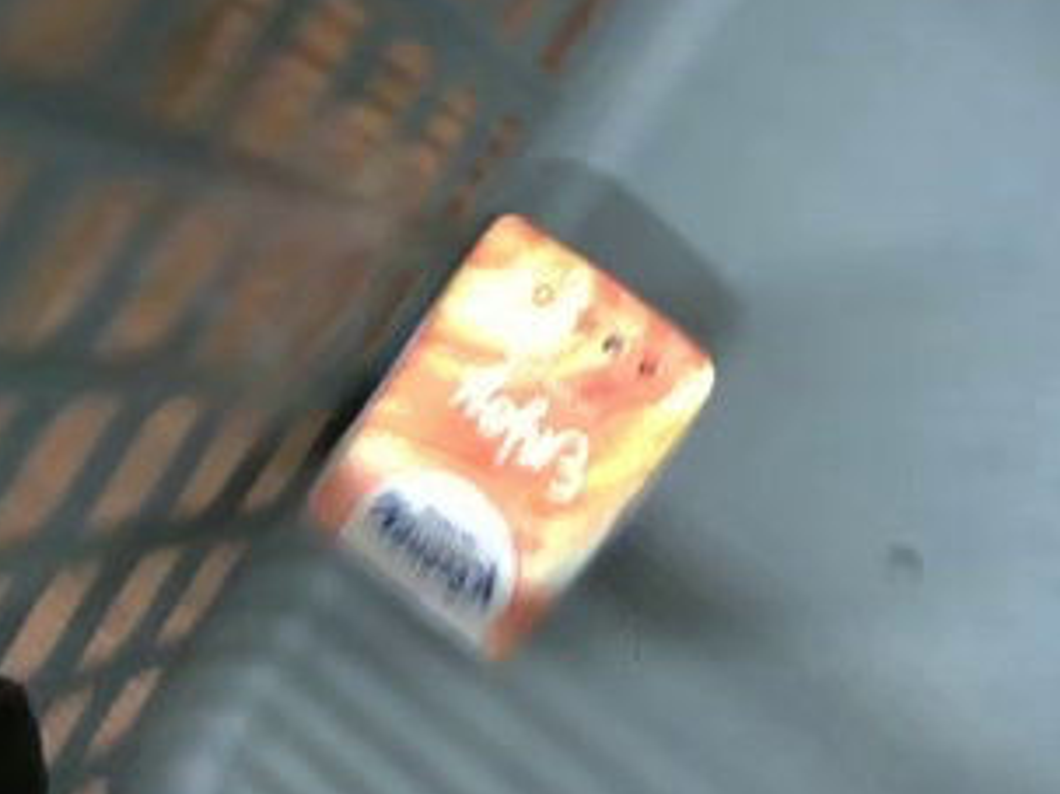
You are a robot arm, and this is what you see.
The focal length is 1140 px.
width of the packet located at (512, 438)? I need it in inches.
2.2 inches
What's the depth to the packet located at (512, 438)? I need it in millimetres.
228 millimetres
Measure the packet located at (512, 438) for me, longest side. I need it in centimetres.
7.8 centimetres
